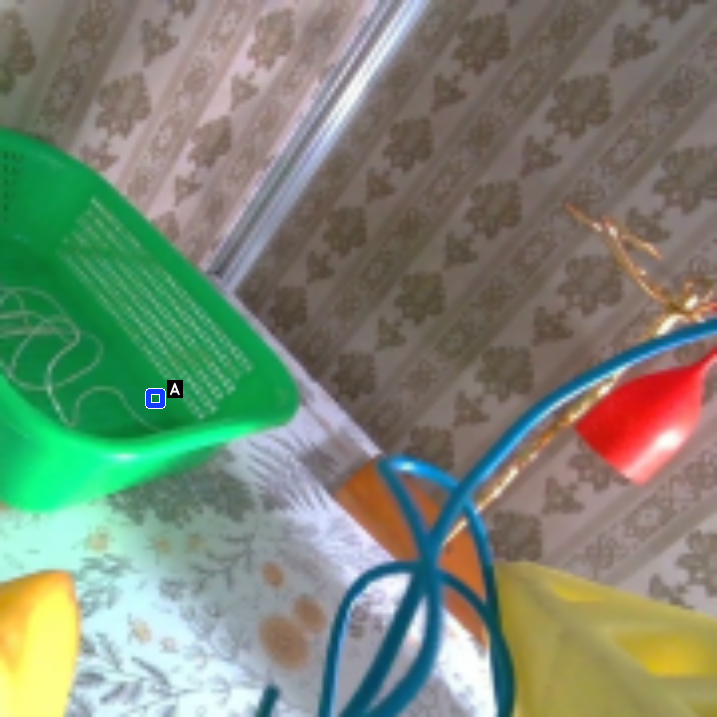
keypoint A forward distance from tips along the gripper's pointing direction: 39.8 cm
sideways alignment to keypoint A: left 10.2 cm
